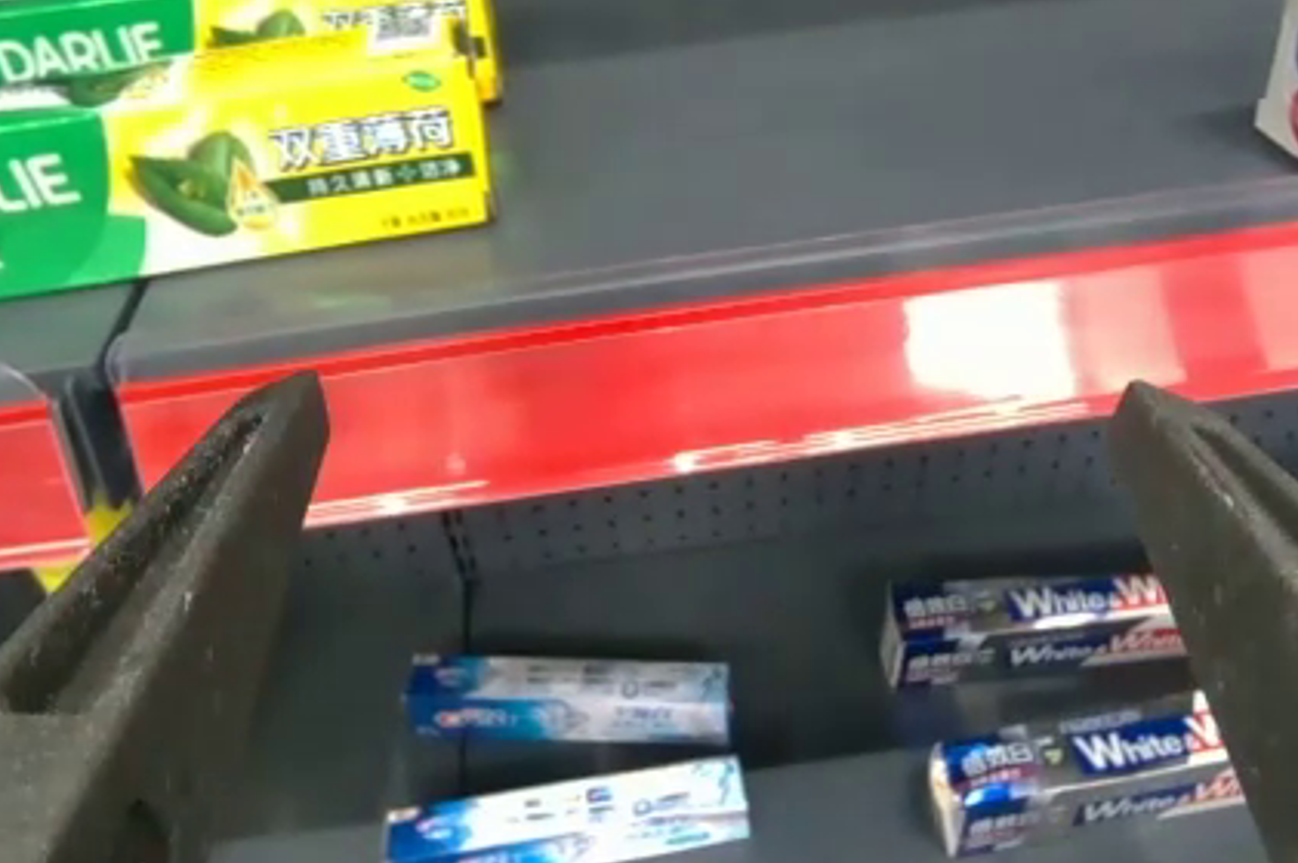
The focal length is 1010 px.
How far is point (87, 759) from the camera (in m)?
0.08
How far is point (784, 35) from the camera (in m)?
0.36
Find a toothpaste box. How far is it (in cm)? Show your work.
Position in the image: (525, 836)
Edges: (385, 858), (744, 799)
Size in pixels = √((744 - 385)² + (858 - 799)²) = 364 px
Physical size ≈ 21.1 cm
Distance = focal length × physical size / size in pixels = 1010 × 21.1 / 364 = 58.5 cm
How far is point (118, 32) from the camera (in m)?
0.33
